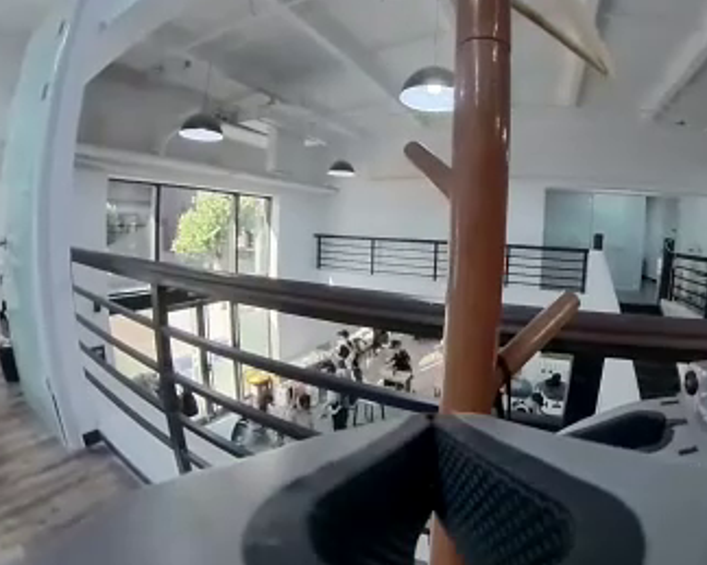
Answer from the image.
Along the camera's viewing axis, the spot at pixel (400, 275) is 22.7 feet out.
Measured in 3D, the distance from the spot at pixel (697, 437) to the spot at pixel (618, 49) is 16.5 feet.
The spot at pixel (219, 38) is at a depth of 11.0 feet.
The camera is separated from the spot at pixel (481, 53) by 0.5 feet.
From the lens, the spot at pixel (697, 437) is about 0.4 feet away.
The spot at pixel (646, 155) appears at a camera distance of 12.8 feet.
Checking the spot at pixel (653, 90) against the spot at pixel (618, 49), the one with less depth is the spot at pixel (618, 49).
